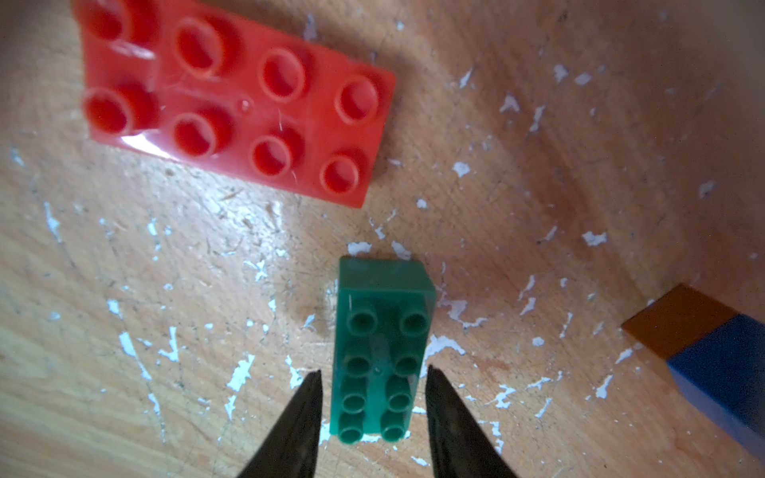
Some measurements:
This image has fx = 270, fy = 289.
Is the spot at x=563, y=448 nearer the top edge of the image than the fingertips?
No
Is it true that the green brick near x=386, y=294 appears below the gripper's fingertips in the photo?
No
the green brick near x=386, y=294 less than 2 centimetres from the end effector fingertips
No
